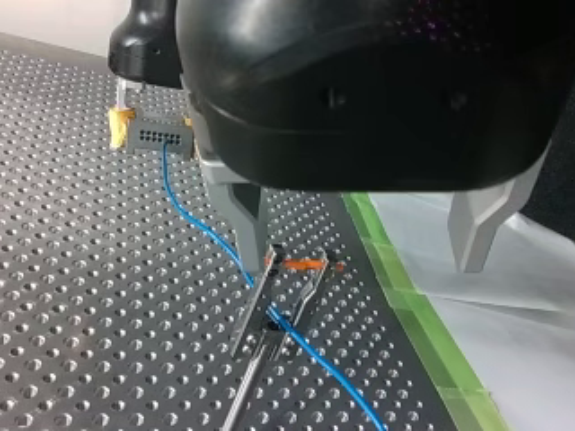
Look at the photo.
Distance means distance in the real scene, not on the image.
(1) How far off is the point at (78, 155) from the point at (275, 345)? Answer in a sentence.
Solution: As the crow flies, the point at (275, 345) to the point at (78, 155) is 381 millimeters.
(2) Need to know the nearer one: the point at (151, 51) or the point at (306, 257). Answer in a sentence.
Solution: Weighing the point at (151, 51) against the point at (306, 257) for camera distance, the nearer is the point at (151, 51).
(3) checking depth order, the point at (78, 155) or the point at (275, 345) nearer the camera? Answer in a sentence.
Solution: Of the point at (275, 345) and the point at (78, 155), the one nearer the lens is the point at (275, 345).
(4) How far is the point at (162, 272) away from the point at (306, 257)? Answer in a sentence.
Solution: A string stretched from the point at (162, 272) to the point at (306, 257) would measure 145 millimeters.
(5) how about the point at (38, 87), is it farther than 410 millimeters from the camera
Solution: Yes
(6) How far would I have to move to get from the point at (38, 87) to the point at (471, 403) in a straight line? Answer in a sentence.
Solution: A string stretched from the point at (38, 87) to the point at (471, 403) would measure 574 millimeters.
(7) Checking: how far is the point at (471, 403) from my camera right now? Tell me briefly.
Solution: The depth at the point at (471, 403) is 434 millimeters.
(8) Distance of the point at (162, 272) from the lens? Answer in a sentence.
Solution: The z-distance from the camera to the point at (162, 272) is 454 millimeters.
